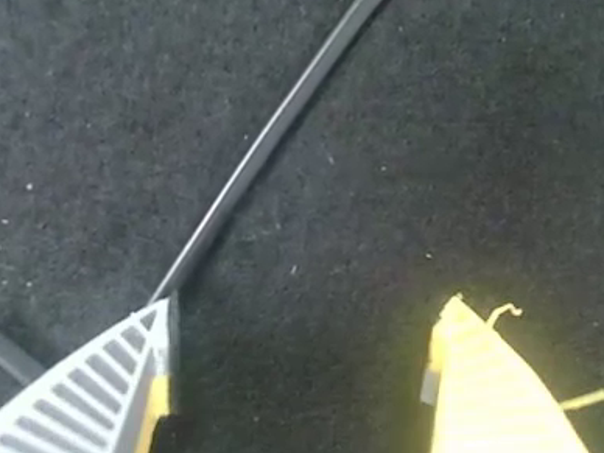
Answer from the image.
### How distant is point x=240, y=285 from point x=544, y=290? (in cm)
about 6.5 centimetres

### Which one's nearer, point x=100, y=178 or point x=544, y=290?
point x=100, y=178

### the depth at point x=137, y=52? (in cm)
about 13.4 centimetres

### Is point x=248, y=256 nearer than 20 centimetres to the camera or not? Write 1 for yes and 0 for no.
1

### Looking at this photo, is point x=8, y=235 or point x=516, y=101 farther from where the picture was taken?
point x=516, y=101

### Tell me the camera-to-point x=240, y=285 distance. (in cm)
about 13.7 centimetres

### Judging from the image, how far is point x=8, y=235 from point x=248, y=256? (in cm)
about 4.5 centimetres

